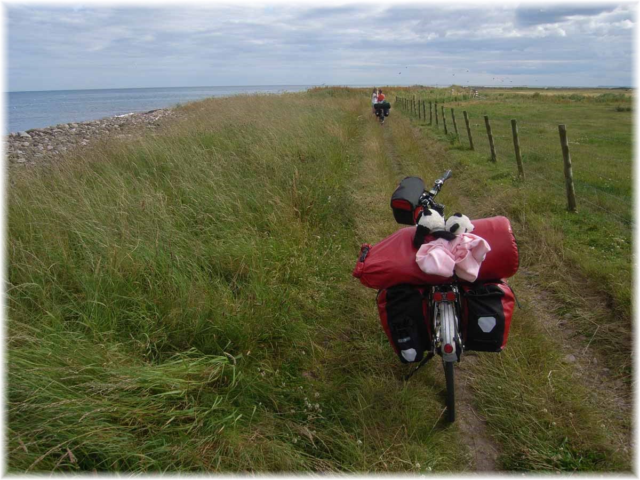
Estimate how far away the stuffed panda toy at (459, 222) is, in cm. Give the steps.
Edge pixels: (445, 225), (474, 225)
True size ≈ 16.9 cm
Size in pixels = 474 - 445 = 29 px
Focal length ≈ 430 px
Depth = focal length * true size / size in pixels = 430 * 16.9 / 29 = 250.6 cm
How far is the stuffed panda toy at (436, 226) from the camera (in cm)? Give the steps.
Edge pixels: (413, 237), (455, 237)
True size ≈ 24.8 cm
Size in pixels = 455 - 413 = 42 px
Depth = focal length * true size / size in pixels = 430 * 24.8 / 42 = 253.9 cm
